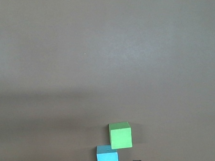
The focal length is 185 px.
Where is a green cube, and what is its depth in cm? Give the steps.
Pixel: (120, 135)
Endpoints: (119, 122), (121, 148)
Apparent size = sqrt((121 - 119)**2 + (148 - 122)**2) = 26 px
Physical size ~ 7.8 cm
Depth = focal length * physical size / apparent size = 185 * 7.8 / 26 = 55.5 cm
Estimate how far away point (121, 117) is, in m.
0.578
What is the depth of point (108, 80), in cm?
56.1
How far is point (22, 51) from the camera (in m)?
0.557
